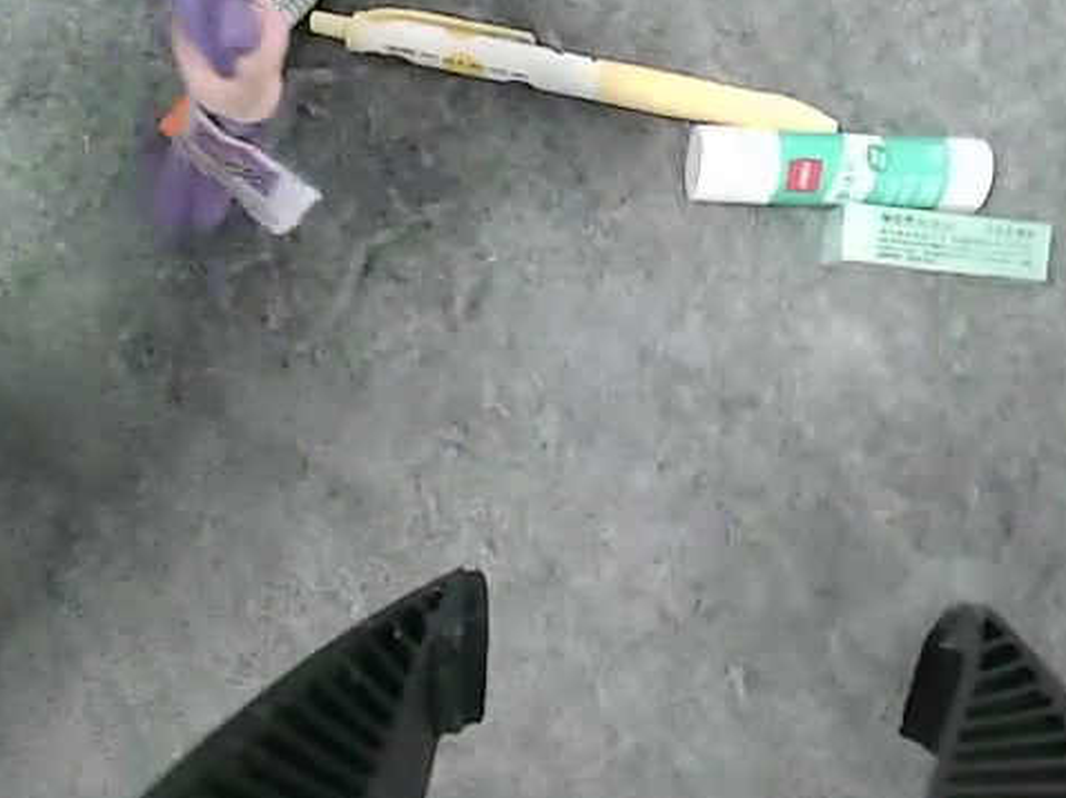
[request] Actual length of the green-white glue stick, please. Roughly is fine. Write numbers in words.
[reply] eighty-two millimetres
